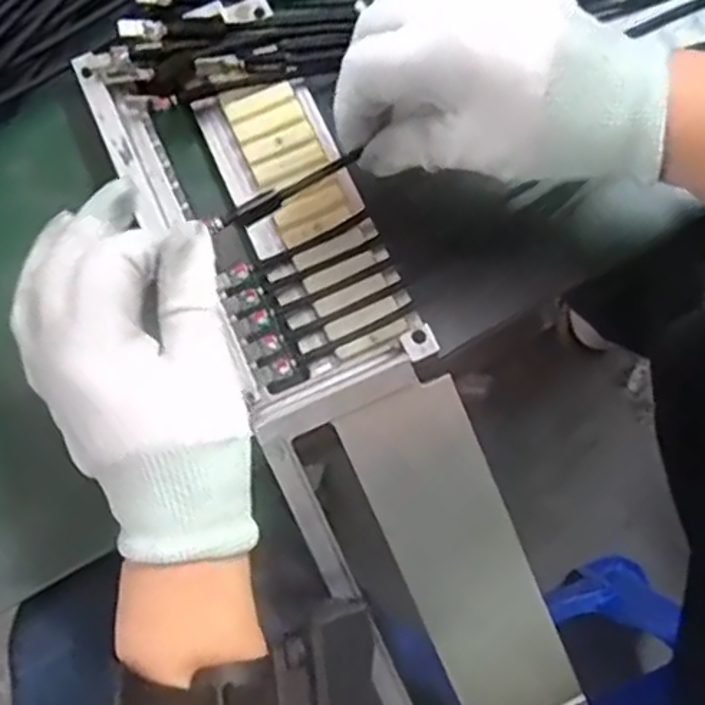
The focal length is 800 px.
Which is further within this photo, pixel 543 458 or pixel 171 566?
pixel 543 458

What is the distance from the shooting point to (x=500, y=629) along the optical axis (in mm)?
371

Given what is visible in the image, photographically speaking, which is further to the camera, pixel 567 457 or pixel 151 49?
pixel 567 457

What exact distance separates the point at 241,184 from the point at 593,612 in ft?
2.203

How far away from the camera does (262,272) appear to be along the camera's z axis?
0.372 m

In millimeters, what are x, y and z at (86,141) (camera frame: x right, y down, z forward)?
(-131, -104, 397)

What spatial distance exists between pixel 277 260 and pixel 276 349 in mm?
44

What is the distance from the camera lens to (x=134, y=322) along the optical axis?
29.8 cm

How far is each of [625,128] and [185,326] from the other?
0.176 meters

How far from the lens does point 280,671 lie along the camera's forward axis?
1.024ft

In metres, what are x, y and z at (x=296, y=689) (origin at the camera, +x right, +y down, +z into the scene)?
(-0.022, 0.131, 0.313)

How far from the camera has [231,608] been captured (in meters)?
0.298

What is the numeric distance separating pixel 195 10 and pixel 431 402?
0.222m

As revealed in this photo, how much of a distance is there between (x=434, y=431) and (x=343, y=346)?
0.181ft

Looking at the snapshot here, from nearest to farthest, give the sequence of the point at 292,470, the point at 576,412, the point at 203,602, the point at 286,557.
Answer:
the point at 203,602
the point at 292,470
the point at 286,557
the point at 576,412

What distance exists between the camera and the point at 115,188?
0.340 meters

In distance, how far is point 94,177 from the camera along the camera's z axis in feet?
1.297

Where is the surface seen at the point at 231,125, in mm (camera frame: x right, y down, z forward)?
(-58, -109, 388)

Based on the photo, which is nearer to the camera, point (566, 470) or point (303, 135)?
point (303, 135)

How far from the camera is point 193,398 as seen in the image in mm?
301

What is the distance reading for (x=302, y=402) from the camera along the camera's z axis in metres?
0.347

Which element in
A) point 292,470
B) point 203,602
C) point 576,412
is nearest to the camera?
point 203,602

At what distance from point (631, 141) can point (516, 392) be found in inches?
28.90
